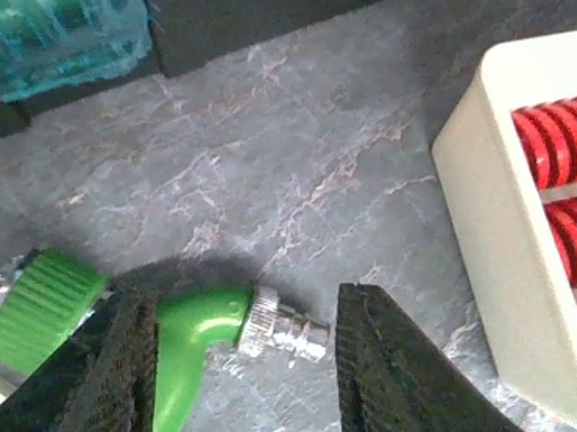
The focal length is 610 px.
For alignment with the green spray gun, would you move the gripper left or right?
The green spray gun? left.

